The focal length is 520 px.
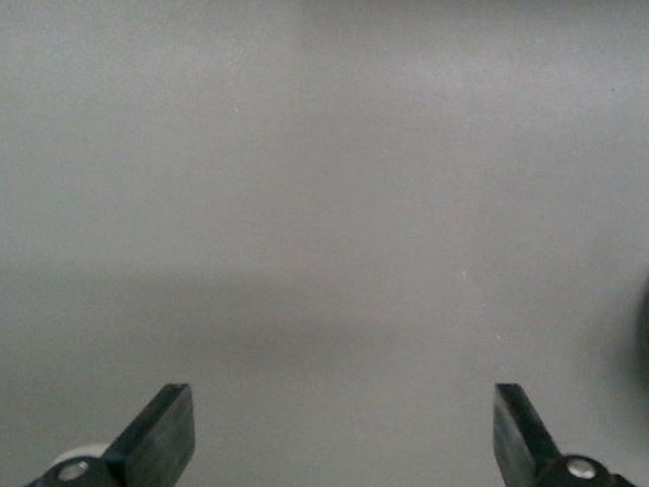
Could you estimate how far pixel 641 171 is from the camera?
522 millimetres

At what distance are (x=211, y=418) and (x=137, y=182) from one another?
0.944 feet

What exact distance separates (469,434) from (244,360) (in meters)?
0.28

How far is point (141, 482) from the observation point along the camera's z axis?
126 millimetres

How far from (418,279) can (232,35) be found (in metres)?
0.33

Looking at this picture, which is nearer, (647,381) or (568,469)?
(568,469)

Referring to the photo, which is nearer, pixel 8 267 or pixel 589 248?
pixel 589 248

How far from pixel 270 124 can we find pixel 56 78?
236 millimetres

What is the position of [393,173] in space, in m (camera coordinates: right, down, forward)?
(0.075, -0.076, 0.551)

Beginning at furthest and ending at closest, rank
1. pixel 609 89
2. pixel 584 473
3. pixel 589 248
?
pixel 589 248 → pixel 609 89 → pixel 584 473

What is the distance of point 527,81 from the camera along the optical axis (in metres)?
0.52

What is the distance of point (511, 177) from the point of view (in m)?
0.54

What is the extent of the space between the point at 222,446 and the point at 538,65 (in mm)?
563

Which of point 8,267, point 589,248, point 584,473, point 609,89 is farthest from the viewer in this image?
point 8,267

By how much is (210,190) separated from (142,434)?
466mm

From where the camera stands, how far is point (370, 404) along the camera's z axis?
1.982 feet

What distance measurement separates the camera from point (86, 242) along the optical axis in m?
0.60

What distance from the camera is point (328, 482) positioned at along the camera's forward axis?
2.065 ft

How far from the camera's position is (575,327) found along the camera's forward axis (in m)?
0.56

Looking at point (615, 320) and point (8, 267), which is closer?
point (615, 320)

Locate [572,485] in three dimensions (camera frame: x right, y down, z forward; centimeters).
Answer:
(4.8, 4.7, 9.8)

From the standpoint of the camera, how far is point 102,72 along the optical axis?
56.1 centimetres

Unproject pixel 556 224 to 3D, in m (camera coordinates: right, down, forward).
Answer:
(0.254, -0.020, 0.543)
